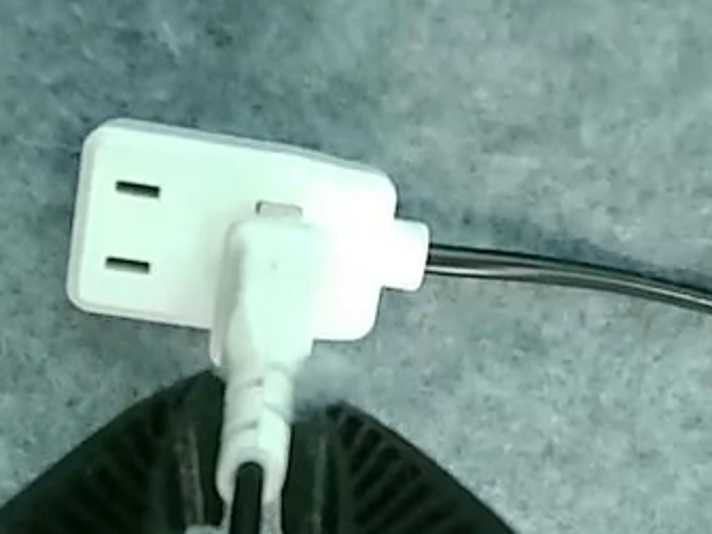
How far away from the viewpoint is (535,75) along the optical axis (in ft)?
0.381

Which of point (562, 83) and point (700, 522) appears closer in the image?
point (562, 83)

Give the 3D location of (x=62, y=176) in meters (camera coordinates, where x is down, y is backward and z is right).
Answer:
(-0.011, -0.120, -0.037)

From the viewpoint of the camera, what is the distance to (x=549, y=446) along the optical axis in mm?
144

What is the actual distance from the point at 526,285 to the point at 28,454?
0.251 ft

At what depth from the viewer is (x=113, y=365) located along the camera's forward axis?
0.134m

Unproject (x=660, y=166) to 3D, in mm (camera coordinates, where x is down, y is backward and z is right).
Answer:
(-13, -122, 39)

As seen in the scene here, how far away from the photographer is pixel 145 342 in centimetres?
13.3

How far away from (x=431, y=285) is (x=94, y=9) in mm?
56

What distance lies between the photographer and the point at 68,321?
13.0 cm

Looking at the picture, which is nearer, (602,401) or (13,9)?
(13,9)

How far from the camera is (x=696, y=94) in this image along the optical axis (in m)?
0.118

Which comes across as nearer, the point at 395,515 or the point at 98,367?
the point at 395,515

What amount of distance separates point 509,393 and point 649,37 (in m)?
0.053

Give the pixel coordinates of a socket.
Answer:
[143,232]

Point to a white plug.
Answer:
(272, 293)

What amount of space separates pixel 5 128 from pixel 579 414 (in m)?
0.088

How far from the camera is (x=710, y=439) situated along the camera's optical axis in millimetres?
144

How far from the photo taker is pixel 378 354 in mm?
134
